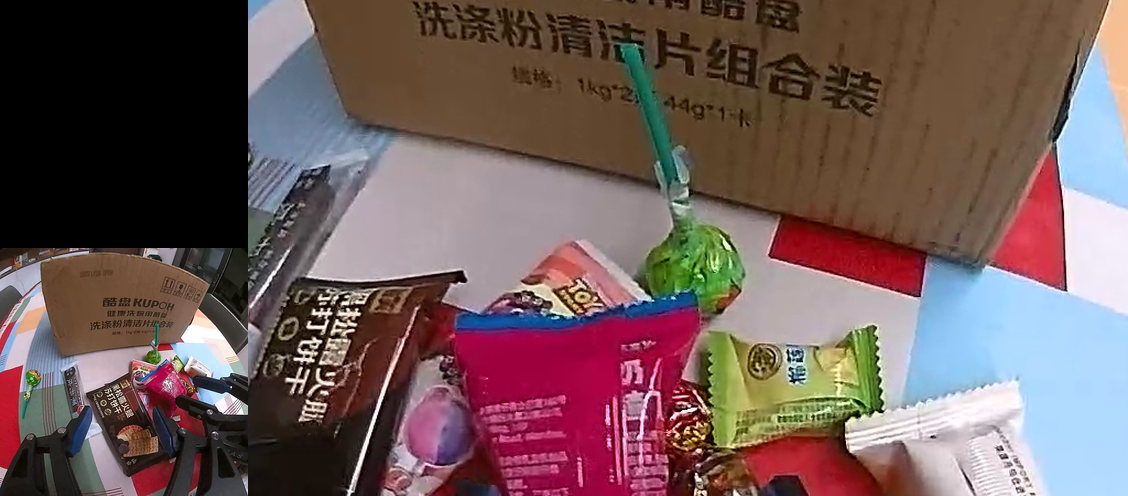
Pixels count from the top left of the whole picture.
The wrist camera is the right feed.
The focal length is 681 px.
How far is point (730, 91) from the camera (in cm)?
16.6
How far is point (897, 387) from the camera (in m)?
0.167
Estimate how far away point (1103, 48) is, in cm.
25.2
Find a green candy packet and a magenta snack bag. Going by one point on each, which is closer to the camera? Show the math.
Green candy packet: at (792, 383), depth ≈ 15.6 cm
Magenta snack bag: at (593, 454), depth ≈ 13.0 cm
Depths: 13.0 < 15.6
Closer to the camera: magenta snack bag
